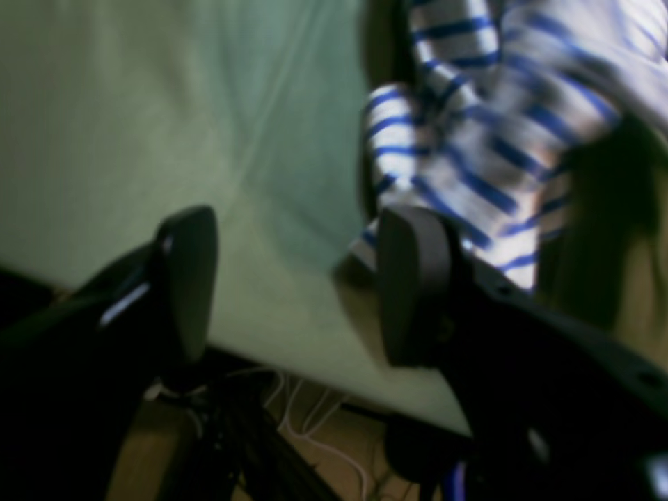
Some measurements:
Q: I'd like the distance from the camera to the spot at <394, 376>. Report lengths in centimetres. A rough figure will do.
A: It's 22 cm away.
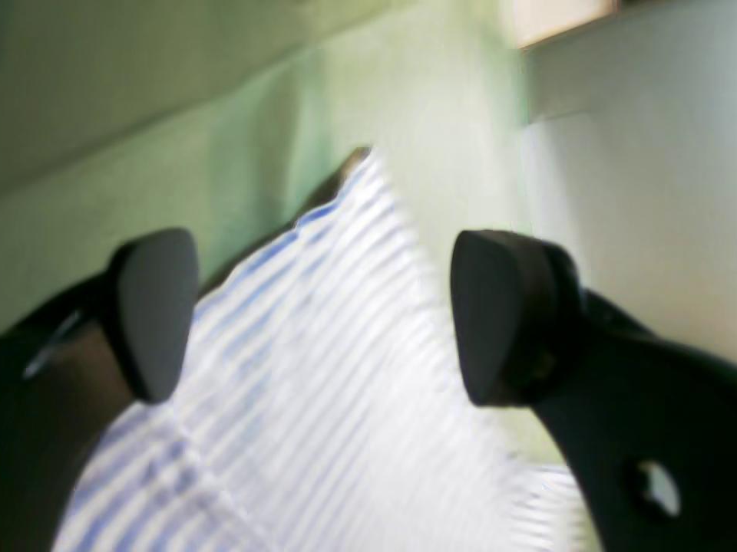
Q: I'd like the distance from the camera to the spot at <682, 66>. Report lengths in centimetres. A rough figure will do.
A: It's 54 cm away.
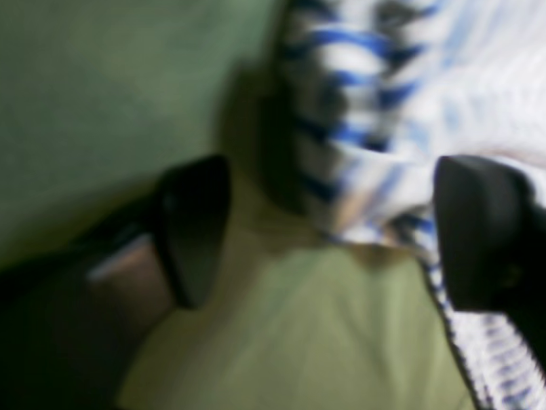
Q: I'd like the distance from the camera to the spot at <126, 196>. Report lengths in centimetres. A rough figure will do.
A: It's 12 cm away.
